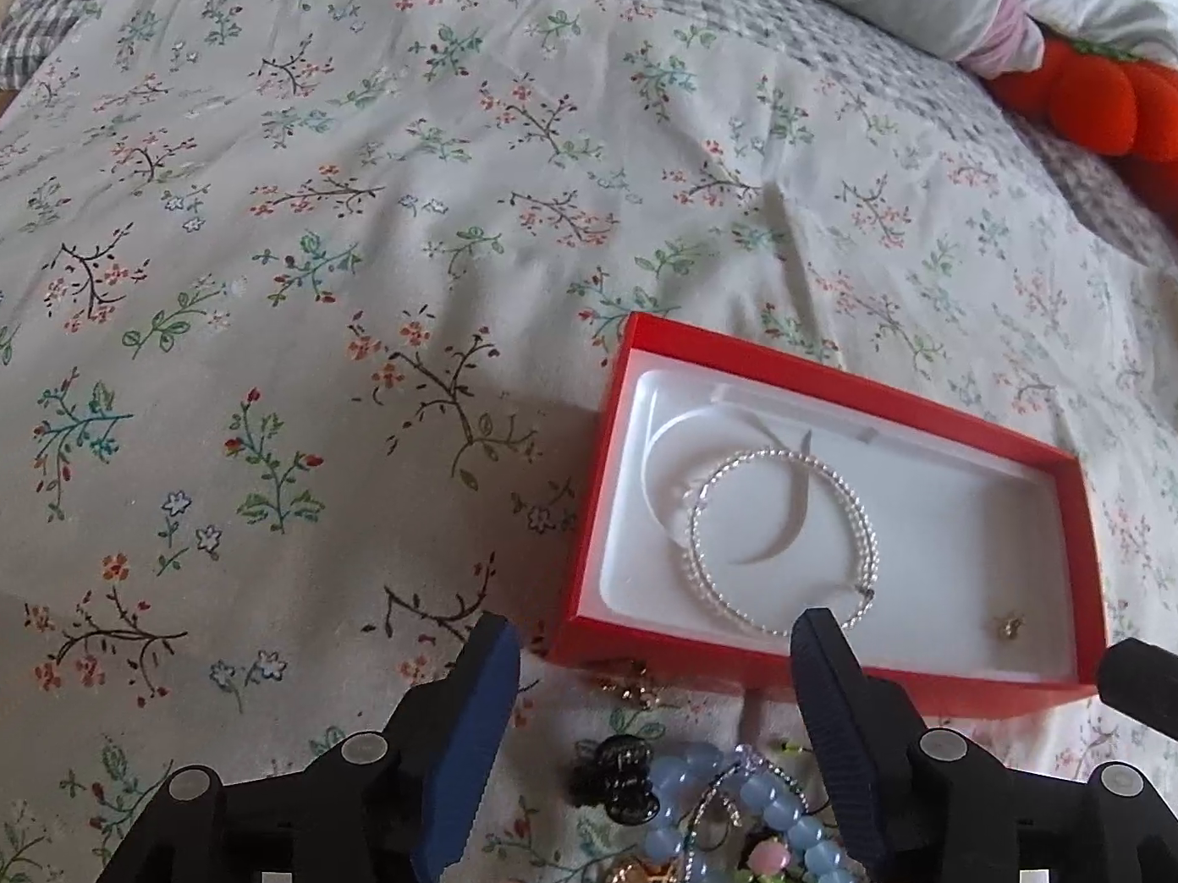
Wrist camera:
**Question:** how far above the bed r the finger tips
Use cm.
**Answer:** 5.8

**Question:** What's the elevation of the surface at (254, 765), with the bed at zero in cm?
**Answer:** 0.0

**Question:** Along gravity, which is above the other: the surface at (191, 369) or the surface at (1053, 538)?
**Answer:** surface at (1053, 538)

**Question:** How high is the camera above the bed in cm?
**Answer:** 18.1

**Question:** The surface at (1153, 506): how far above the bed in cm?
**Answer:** 2.1

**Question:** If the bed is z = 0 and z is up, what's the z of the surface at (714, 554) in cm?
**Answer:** 3.1

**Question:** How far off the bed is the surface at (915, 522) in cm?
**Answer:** 4.0

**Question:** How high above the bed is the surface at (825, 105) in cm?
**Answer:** 3.6

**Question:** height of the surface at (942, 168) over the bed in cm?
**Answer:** 3.6

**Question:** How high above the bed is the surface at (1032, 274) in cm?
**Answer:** 1.6

